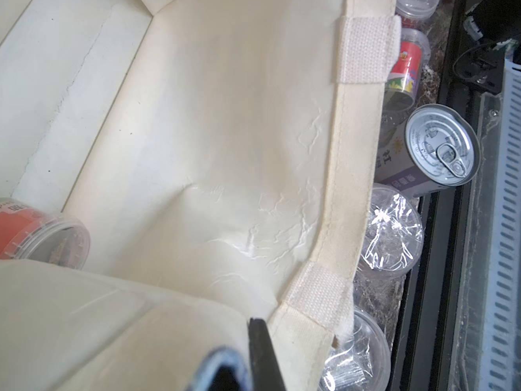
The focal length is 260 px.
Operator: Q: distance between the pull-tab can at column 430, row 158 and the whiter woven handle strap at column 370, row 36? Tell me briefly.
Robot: Approximately 148 mm.
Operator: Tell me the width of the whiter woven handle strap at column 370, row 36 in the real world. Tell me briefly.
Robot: 33 mm
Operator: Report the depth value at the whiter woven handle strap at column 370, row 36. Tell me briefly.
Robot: The depth is 142 mm.
